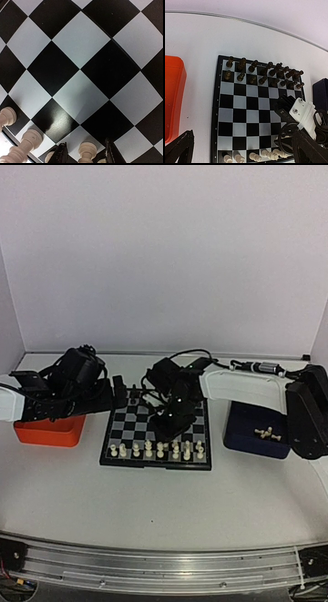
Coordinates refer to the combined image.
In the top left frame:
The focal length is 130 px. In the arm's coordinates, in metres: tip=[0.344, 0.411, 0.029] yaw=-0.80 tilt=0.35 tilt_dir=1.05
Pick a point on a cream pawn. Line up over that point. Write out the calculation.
Cream pawn: pixel (85, 162)
Going straight down, the gripper lands at: (87, 142)
Offset right in the picture ~ 0.001 m
Offset up in the picture ~ -0.008 m
Picture right, in the arm's axes = (cos(yaw), sin(yaw)) = (cos(-0.80), sin(-0.80)) = (0.697, -0.717)
Picture up, in the arm's axes = (-sin(yaw), cos(yaw)) = (0.717, 0.697)
Move = offset right * picture right + offset up * picture up = 0.001 * (0.697, -0.717) + (-0.008) * (0.717, 0.697) = (-0.005, -0.006) m
Goal = tip + move = (0.344, 0.411) + (-0.005, -0.006) = (0.339, 0.405) m
Length of the move = sqrt((-0.005)**2 + (-0.006)**2) = 0.008 m
Lined up to begin with (within 0.02 m)? 0.008 < 0.02, so yes
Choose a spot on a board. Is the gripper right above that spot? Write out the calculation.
Board: pixel (97, 65)
Going straight down, the gripper lands at: (87, 142)
Offset right in the picture ~ 0.008 m
Offset up in the picture ~ 0.062 m
Picture right, in the arm's axes = (cos(yaw), sin(yaw)) = (cos(-0.80), sin(-0.80)) = (0.697, -0.717)
Picture up, in the arm's axes = (-sin(yaw), cos(yaw)) = (0.717, 0.697)
Move = offset right * picture right + offset up * picture up = 0.008 * (0.697, -0.717) + 0.062 * (0.717, 0.697) = (0.050, 0.037) m
Goal = tip + move = (0.344, 0.411) + (0.050, 0.037) = (0.394, 0.448) m
Length of the move = sqrt(0.050**2 + 0.037**2) = 0.062 m
Lined up (within 0.02 m)? 0.062 >= 0.02, so no
